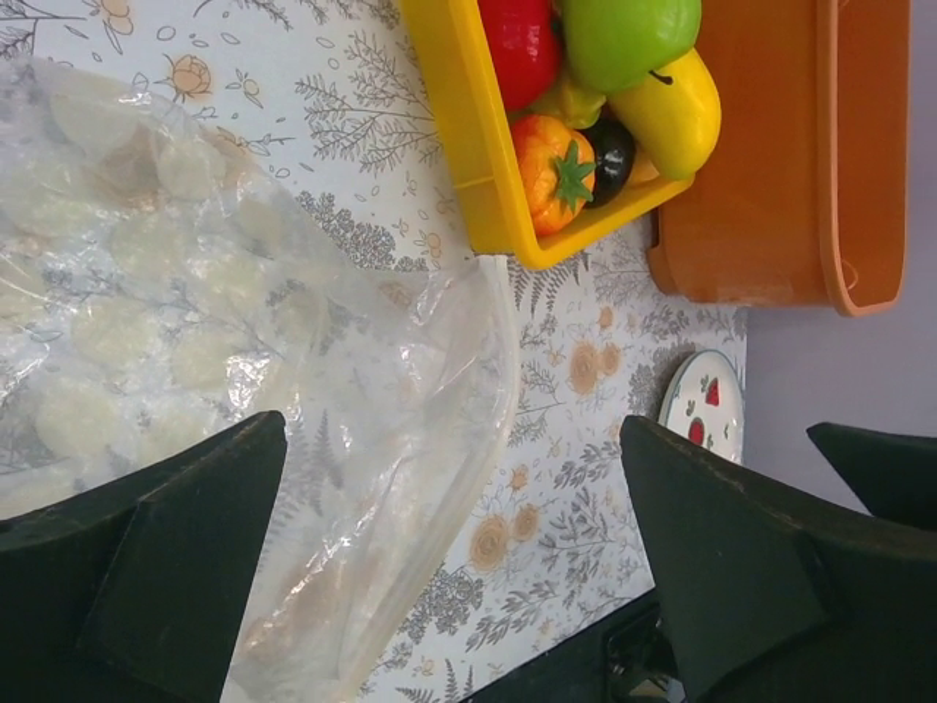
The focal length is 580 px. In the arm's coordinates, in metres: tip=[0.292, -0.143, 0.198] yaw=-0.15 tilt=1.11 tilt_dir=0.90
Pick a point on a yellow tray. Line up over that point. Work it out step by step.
Yellow tray: at (447, 30)
Where the gripper would land: (192, 396)
Gap right in the image ≈ 0.121 m
Gap up in the image ≈ 0.207 m
Image right, in the arm's axes = (cos(yaw), sin(yaw)) = (cos(-0.15), sin(-0.15)) = (0.989, -0.149)
Image up, in the arm's axes = (-sin(yaw), cos(yaw)) = (0.149, 0.989)
Move = gap right × image right + gap up × image up = 0.121 × (0.989, -0.149) + 0.207 × (0.149, 0.989) = (0.151, 0.187) m
Target = tip + move = (0.292, -0.143) + (0.151, 0.187) = (0.443, 0.044) m
Distance to move = √(0.151² + 0.187²) = 0.240 m
Lined up to begin with (within 0.02 m)? 0.240 ≥ 0.02, so no
